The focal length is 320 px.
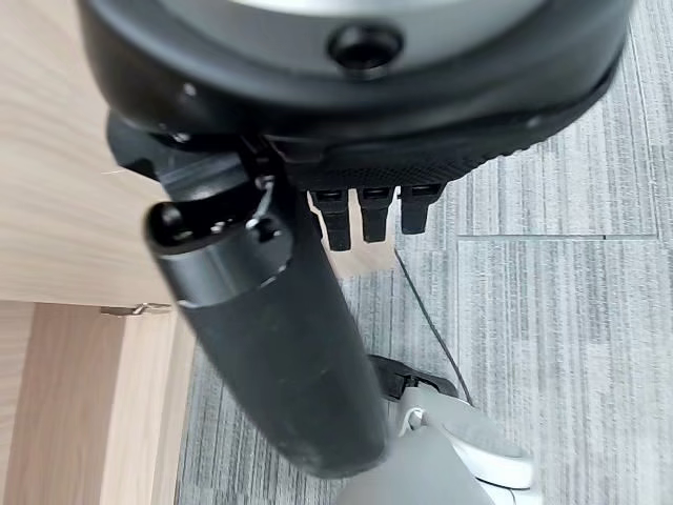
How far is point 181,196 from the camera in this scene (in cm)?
6.2

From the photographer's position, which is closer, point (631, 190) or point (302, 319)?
point (302, 319)

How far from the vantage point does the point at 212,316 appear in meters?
0.064

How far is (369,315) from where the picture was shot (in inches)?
23.35

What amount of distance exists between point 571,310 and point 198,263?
0.638 metres

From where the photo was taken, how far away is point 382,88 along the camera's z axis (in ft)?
0.152

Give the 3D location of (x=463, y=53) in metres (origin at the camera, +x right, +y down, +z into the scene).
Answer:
(0.018, -0.029, 0.044)

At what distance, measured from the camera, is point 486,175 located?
59.3 centimetres

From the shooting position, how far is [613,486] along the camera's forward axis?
1.588ft

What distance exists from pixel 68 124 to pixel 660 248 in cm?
74.3

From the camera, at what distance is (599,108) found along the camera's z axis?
568 mm

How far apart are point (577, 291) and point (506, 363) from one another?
16.9 centimetres

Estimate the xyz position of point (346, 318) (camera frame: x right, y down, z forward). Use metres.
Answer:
(0.003, 0.014, 0.082)

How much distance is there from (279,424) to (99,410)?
66.0cm

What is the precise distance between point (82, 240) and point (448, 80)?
261 millimetres

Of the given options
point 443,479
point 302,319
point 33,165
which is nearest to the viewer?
point 302,319

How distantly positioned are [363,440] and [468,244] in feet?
1.799

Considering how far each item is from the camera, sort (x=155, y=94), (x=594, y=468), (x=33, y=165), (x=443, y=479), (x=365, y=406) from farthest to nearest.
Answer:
1. (x=594, y=468)
2. (x=443, y=479)
3. (x=33, y=165)
4. (x=365, y=406)
5. (x=155, y=94)

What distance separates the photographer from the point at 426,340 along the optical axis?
0.567 m

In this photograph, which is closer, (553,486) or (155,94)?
(155,94)

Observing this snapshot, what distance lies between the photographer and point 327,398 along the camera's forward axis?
8.0 cm

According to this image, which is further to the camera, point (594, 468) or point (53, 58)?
point (594, 468)

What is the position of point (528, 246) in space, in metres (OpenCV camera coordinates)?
(0.339, -0.029, 0.559)
